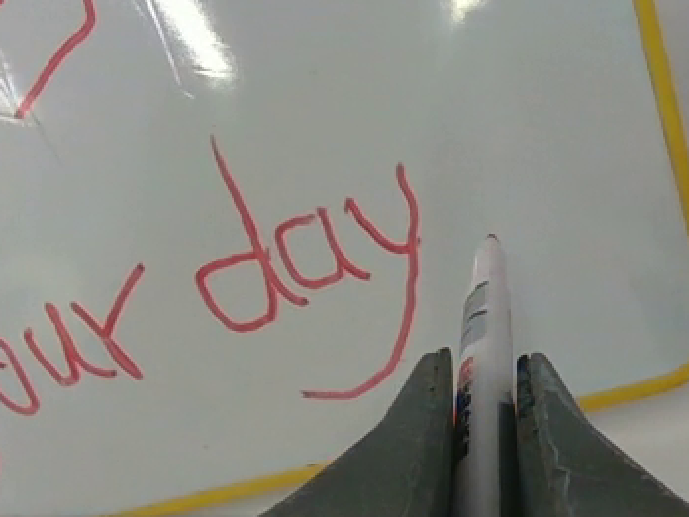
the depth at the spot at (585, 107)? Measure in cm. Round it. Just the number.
27
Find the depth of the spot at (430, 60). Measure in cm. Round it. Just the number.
27
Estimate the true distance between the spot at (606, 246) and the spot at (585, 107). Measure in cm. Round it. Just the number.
5
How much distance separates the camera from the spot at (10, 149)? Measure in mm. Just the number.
313
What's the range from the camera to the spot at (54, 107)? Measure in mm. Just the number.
304
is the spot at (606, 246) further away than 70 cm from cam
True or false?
false
